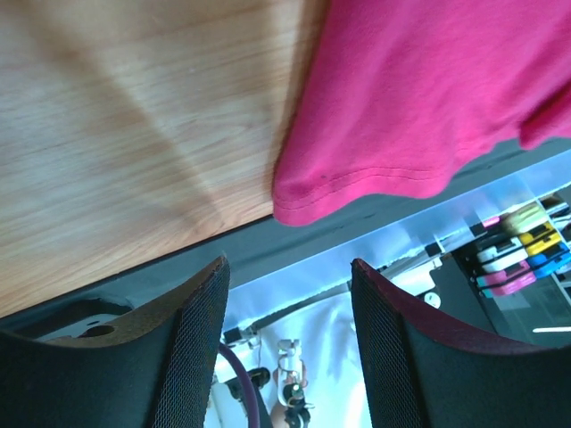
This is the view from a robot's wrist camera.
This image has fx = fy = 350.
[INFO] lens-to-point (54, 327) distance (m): 0.173
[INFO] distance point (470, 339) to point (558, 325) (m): 4.295
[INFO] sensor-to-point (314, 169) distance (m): 0.125
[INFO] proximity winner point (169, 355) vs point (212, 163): point (169, 355)
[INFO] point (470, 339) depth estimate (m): 0.066
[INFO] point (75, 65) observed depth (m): 0.061
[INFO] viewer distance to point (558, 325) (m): 3.353
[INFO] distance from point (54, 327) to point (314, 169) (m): 0.154
